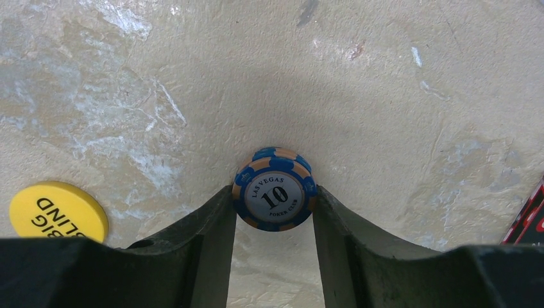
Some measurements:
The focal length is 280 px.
1. Verify: point x=99, y=228 has smaller depth from the camera than point x=317, y=51.
no
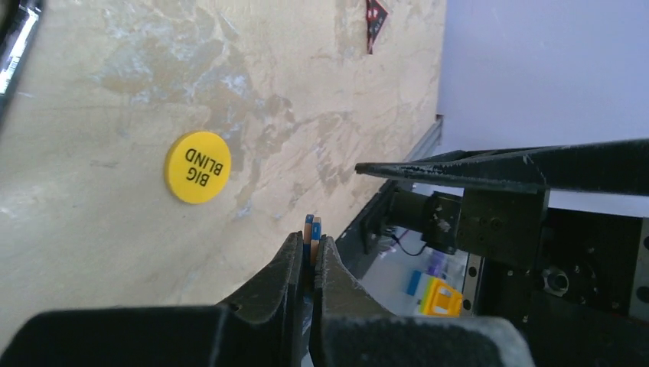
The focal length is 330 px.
2. Verify: point x=151, y=233 has smaller depth from the camera than point x=451, y=208.
yes
